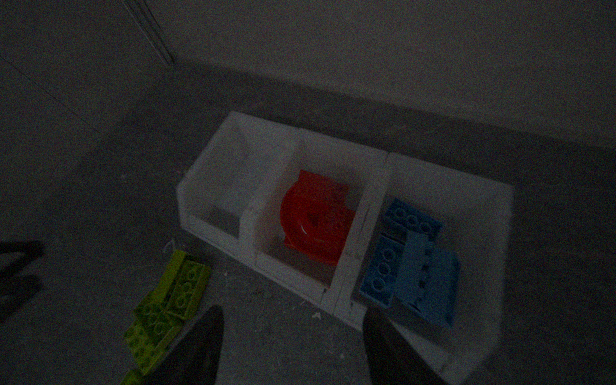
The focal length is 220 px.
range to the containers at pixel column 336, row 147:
11 inches
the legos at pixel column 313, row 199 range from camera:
9 inches
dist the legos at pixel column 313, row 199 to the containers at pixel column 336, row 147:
3 inches
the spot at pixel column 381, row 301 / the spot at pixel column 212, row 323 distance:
8 inches
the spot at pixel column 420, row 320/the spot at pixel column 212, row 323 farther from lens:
the spot at pixel column 420, row 320
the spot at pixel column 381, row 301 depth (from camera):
9 inches
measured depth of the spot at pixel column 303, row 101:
17 inches
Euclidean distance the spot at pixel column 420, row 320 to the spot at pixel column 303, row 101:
15 inches
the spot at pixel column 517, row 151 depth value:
12 inches
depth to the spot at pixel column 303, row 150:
12 inches
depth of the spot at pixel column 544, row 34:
10 inches
